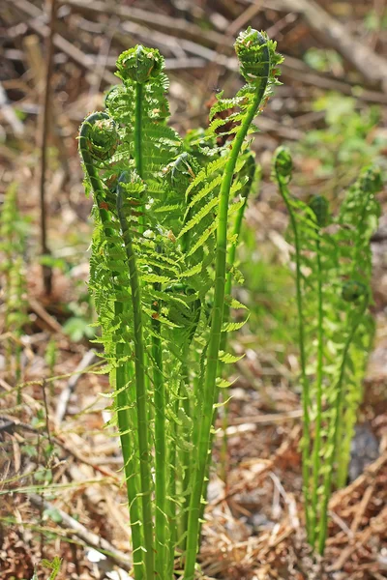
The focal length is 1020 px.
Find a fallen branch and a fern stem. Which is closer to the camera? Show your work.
Fallen branch: pixel (84, 533), depth ≈ 89.0 cm
Fern stem: pixel (158, 368), depth ≈ 73.6 cm
Comparison: 73.6 < 89.0
Answer: fern stem
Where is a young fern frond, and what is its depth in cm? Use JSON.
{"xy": [168, 284], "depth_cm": 74.1}
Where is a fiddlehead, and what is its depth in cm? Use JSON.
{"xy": [290, 205], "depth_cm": 88.7}
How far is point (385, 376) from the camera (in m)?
1.29
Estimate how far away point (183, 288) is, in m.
0.73
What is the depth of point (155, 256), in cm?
71.2
